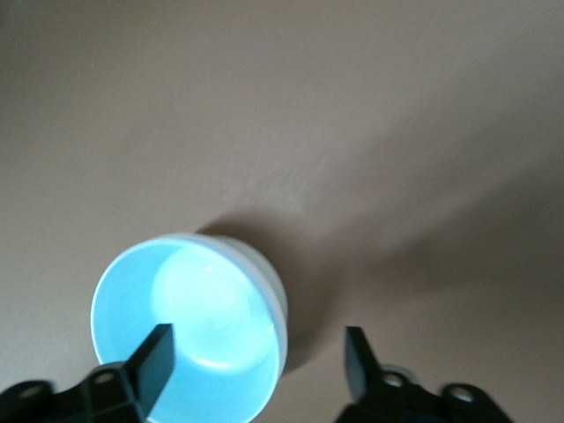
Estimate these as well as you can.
the blue bowl at (189,326) depth value (cm) = 23.6
lateral correction for the blue bowl at (189,326) = left
